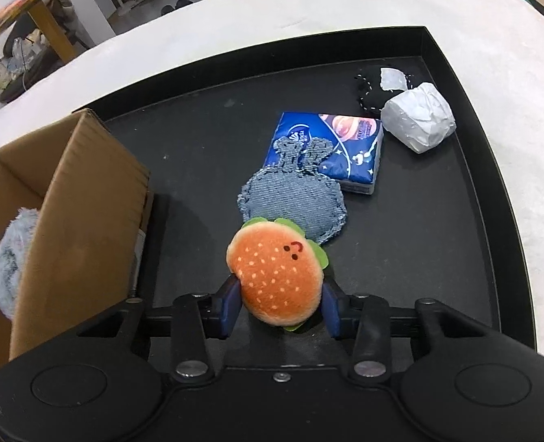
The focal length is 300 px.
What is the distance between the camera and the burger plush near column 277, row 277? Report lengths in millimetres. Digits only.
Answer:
128
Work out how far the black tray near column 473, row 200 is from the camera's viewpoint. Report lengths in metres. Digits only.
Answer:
0.167
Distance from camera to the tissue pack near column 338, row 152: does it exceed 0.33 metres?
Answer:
No
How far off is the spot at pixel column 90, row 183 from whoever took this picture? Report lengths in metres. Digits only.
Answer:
0.157
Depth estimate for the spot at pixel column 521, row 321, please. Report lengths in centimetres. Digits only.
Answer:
11.2
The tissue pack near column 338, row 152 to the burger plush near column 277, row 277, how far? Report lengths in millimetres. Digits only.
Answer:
95
